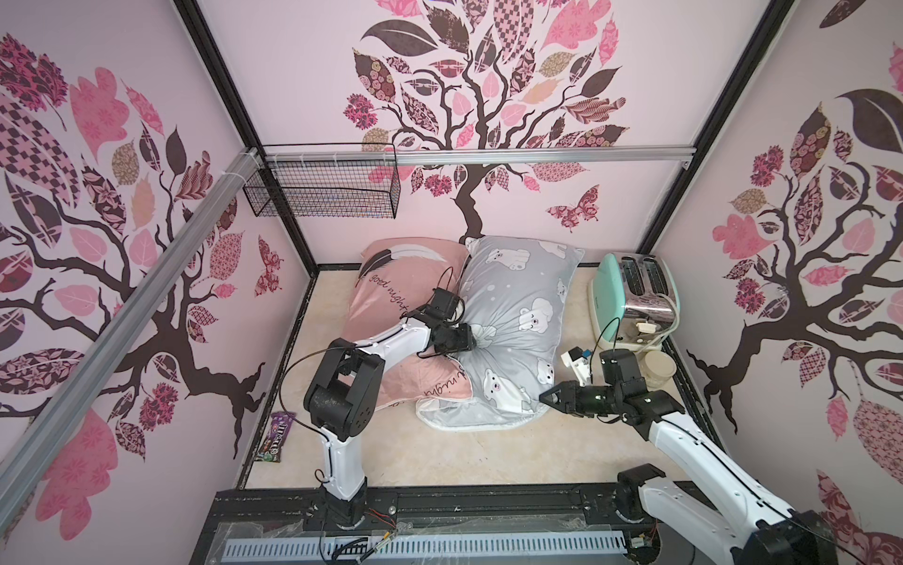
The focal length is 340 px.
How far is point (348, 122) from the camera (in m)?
0.89
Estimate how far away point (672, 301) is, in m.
0.89
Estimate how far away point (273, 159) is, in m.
0.93
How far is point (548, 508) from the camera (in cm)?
76.6
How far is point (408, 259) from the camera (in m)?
1.05
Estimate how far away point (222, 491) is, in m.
0.78
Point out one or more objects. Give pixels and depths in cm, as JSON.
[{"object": "mint green chrome toaster", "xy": [637, 295], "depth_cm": 89.5}, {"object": "black base rail", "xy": [594, 508], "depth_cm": 74.7}, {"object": "cream ceramic cup", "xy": [657, 362], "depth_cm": 91.2}, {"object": "black wire basket", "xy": [354, 190], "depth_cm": 81.9}, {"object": "white slotted cable duct", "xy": [389, 544], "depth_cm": 71.3}]
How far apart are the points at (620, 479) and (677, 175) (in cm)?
86.1
